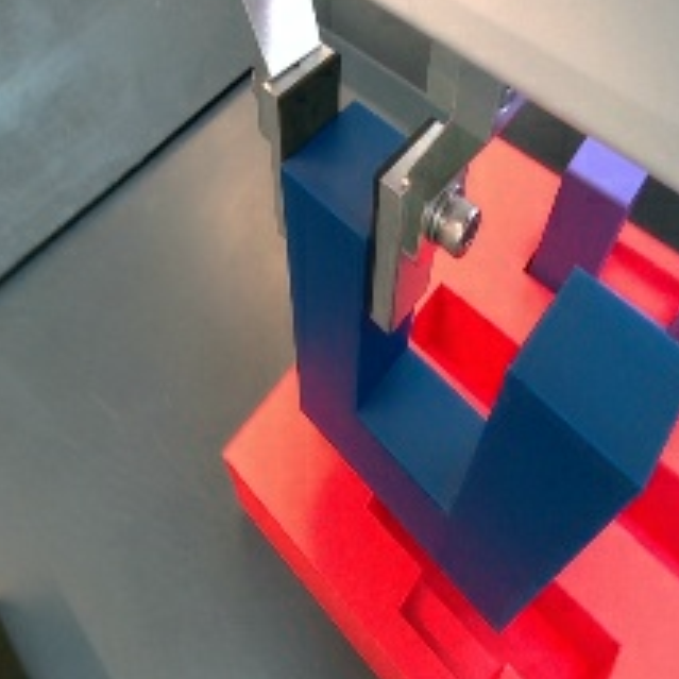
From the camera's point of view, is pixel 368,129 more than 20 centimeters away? no
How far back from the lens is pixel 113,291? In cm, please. about 33.9 centimeters
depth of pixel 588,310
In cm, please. about 11.5 centimeters
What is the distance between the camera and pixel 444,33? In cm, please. about 8.0 centimeters
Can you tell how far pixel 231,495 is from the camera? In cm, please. about 27.7 centimeters
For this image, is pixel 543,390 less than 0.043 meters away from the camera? no
